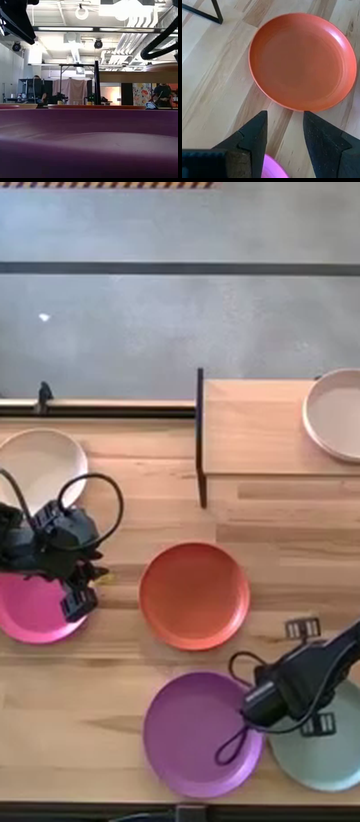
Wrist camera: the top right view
Determine the vertical component, in the gripper camera image, of the orange plate at (303, 61)'s offset from the gripper's pointing line. Give it in centimetres. Format: JSON Count down as positive.
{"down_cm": -0.1}

Quick one: lateral offset from the jaws to the orange plate at (303, 61), in centimetres? Format: JSON Count right as positive.
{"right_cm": 4.9}

How much approach distance remains between the fingertips and the orange plate at (303, 61), in centimetres? Format: JSON
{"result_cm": 21.9}

